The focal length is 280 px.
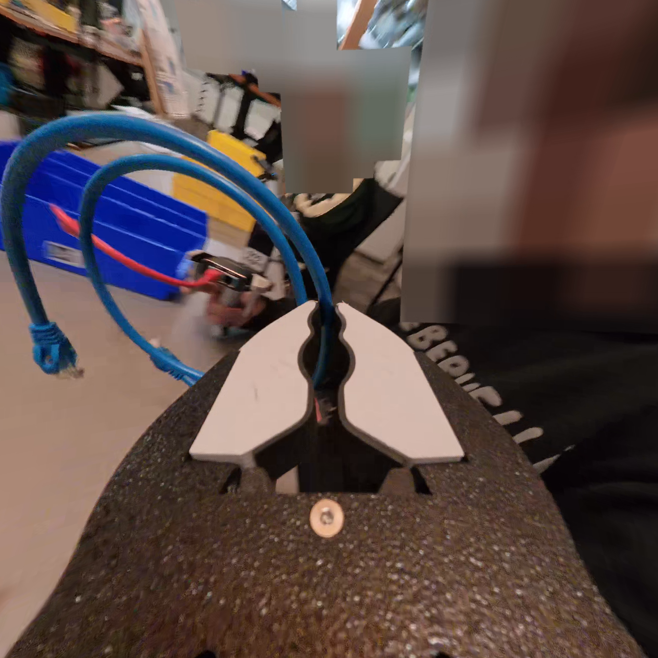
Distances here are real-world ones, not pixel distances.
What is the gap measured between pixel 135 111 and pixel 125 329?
1.82 metres

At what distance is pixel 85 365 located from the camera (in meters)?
0.32

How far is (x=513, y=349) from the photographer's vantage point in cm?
32.8

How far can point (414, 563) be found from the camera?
0.04 m

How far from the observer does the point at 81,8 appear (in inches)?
63.77

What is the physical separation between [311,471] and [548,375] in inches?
12.29

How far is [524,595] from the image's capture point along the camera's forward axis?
41mm

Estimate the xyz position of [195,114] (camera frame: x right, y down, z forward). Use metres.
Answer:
(-2.270, -3.631, 4.684)

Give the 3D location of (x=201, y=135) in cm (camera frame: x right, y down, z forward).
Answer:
(-196.9, -298.9, 425.8)

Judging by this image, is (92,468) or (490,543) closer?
(490,543)

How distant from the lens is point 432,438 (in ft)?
0.22

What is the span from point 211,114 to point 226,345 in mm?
5752

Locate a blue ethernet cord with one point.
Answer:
[199, 142]

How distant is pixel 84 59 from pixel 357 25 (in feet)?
9.38

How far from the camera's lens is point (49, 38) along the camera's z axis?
2252 mm

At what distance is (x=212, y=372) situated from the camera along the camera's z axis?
0.281 feet

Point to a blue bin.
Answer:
(124,228)

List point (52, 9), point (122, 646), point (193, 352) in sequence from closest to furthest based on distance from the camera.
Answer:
1. point (122, 646)
2. point (193, 352)
3. point (52, 9)

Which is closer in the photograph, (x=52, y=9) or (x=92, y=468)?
(x=92, y=468)
